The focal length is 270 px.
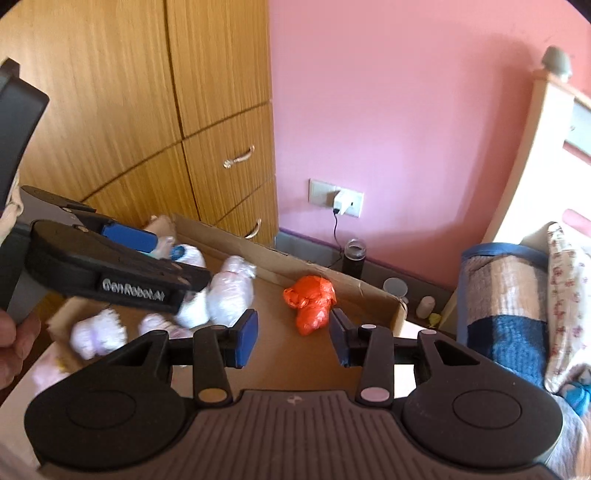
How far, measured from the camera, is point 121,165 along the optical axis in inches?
14.21

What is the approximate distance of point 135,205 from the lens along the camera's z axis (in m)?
0.417

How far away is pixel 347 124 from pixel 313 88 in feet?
0.417

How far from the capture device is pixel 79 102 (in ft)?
0.818

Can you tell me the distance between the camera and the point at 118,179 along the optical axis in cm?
36.7

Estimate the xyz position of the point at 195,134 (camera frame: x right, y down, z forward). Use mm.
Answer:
(-191, -232, 484)

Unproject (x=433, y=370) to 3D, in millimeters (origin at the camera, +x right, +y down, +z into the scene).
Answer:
(38, 32, 63)

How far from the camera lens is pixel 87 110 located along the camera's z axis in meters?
0.267

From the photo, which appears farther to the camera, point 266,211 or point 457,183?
point 266,211

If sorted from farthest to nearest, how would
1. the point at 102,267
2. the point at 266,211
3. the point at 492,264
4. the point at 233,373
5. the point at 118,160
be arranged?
1. the point at 266,211
2. the point at 492,264
3. the point at 118,160
4. the point at 233,373
5. the point at 102,267

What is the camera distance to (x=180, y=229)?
351 mm

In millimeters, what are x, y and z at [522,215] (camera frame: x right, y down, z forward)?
(503, -82, 449)

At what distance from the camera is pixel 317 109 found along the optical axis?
24.99 inches

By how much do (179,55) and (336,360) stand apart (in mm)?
512

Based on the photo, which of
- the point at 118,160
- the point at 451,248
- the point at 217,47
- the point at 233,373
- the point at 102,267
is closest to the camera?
the point at 102,267

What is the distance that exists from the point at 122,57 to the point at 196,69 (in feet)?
0.536

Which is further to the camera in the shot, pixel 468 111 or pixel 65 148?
pixel 468 111

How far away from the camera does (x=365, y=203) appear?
0.751m

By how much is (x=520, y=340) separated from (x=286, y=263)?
0.434 meters

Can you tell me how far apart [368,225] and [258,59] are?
1.798 ft

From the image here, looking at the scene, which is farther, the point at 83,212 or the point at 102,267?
the point at 83,212

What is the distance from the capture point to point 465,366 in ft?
0.201
